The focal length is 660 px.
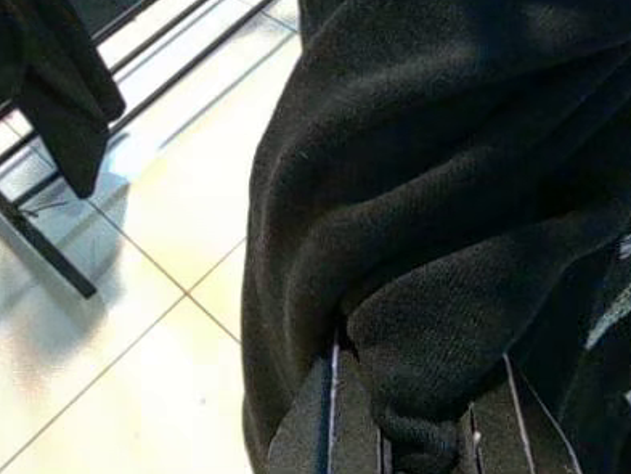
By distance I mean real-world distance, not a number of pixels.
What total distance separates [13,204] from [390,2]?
1156mm

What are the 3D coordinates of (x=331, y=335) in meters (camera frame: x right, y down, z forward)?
(0.002, 0.013, 0.090)

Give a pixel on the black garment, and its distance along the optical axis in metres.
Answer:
(508, 108), 0.078 metres

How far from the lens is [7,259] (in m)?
1.089

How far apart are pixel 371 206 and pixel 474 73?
0.068 ft

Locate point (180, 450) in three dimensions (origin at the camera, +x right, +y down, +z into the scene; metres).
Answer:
(-0.183, 0.291, 0.905)

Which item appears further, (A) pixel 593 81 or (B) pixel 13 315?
(B) pixel 13 315

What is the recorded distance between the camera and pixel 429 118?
0.080 m

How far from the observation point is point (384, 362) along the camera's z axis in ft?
0.258

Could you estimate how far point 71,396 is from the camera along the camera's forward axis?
0.965 m

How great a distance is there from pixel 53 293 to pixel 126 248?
0.423ft

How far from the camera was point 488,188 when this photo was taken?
0.080 metres

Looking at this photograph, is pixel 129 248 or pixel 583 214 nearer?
pixel 583 214

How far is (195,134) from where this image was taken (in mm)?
1149

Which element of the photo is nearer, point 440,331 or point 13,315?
point 440,331

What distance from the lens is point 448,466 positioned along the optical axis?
0.250 ft

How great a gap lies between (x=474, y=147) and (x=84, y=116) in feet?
2.887

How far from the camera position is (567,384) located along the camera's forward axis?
3.99 inches
